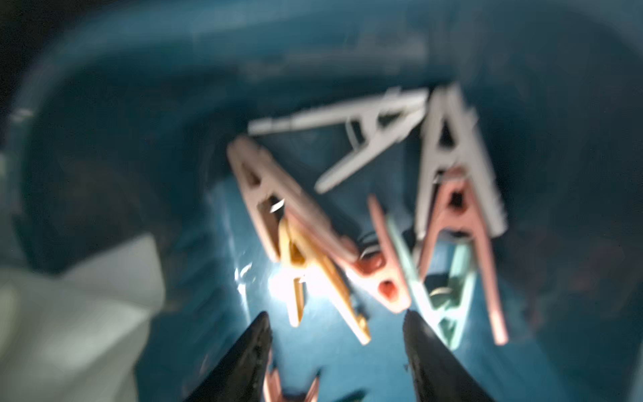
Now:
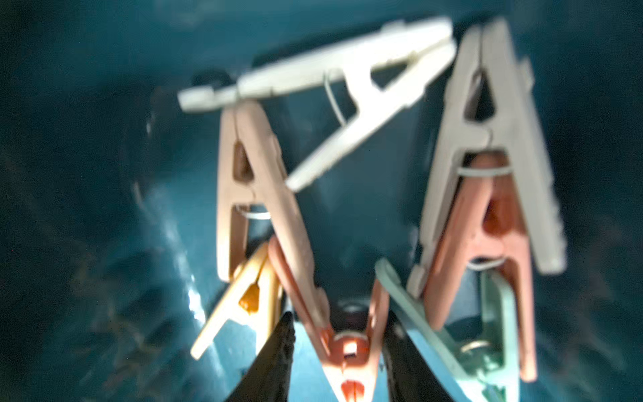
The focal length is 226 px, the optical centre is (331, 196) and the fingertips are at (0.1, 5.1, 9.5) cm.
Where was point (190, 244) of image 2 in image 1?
[236, 232]
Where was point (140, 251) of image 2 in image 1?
[206, 234]
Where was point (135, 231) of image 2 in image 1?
[201, 219]
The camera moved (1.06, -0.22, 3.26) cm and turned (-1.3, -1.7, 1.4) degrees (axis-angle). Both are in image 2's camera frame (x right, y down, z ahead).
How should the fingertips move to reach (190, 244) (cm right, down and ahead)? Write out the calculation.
In image 1: (236, 232)
Lens distortion: small
With the camera's turn undone = (236, 232) rotated by (1.3, 1.7, -1.4) degrees = (245, 229)
Parallax in x = 245 − 190 = 55 px
Pixels from centre = 245 − 331 = -86 px
Depth = (focal length × move right − pixels from centre × move ahead) / parallax = (226 × 1.06 − (-86) × 3.26) / 55 = (239.56 − (-280.36)) / 55 = 519.92 / 55 = 9.5 cm
Right of the camera ≈ -6.0 cm
Down from the camera ≈ 1.9 cm
From the fingertips = (right, down, depth) − fingertips = (-6.0, 1.9, 9.5) − (0.1, 5.1, 9.5) = (-6.1, -3.2, 0.0) cm
Is that point where the fingertips would close? no
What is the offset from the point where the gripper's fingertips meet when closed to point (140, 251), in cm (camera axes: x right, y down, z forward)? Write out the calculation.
In image 1: (206, 234)
Lens distortion: small
With the camera's turn undone = (206, 234) rotated by (1.3, 1.7, -1.4) degrees = (216, 231)
Parallax in x = 216 − 140 = 76 px
Pixels from centre = 216 − 331 = -115 px
Depth = (focal length × move right − pixels from centre × move ahead) / parallax = (226 × 1.06 − (-115) × 3.26) / 76 = (239.56 − (-374.9)) / 76 = 614.46 / 76 = 8.1 cm
Right of the camera = (x − centre x) × depth / focal length = (140 − 331) × 8.1 / 226 = -6.8 cm
Down from the camera = (y − centre y) × depth / focal length = (251 − 196) × 8.1 / 226 = 2.0 cm
From the fingertips = (right, down, depth) − fingertips = (-6.8, 2.0, 8.1) − (0.1, 5.1, 9.5) = (-6.9, -3.1, -1.4) cm
Is that point where the fingertips would close? no
